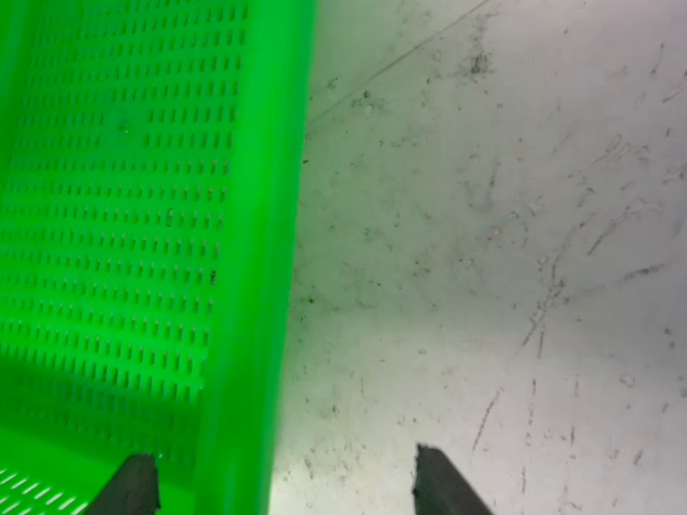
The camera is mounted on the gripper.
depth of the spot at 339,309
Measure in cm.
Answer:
Its depth is about 19.5 cm.
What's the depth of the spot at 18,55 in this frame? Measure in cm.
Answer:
Estimated at 24.6 cm.
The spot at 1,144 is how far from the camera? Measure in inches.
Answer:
About 9.6 in.
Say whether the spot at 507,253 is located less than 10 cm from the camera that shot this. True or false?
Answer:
False
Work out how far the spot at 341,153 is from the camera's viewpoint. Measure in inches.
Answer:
7.9 in.
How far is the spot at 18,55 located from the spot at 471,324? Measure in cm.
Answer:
That's roughly 27.7 cm.
